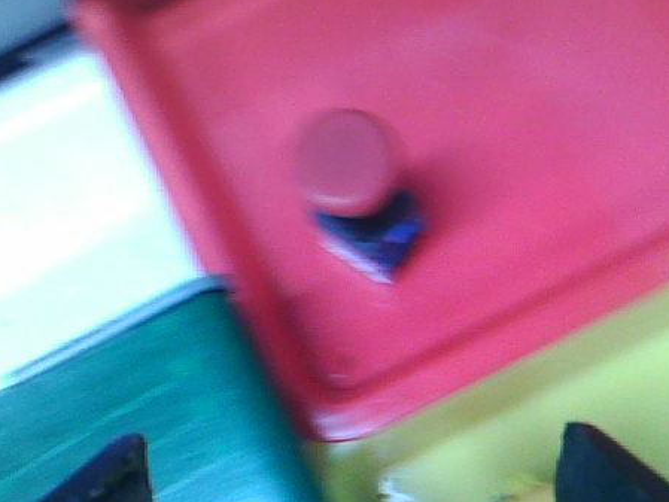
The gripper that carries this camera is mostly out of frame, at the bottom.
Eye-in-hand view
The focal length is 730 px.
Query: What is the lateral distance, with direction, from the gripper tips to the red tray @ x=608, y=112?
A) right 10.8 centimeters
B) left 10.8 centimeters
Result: A) right 10.8 centimeters
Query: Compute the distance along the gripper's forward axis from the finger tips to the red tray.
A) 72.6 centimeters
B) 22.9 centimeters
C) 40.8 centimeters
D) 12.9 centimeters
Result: B) 22.9 centimeters
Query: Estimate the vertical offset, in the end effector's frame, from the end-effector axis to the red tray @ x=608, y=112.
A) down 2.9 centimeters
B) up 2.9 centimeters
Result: B) up 2.9 centimeters
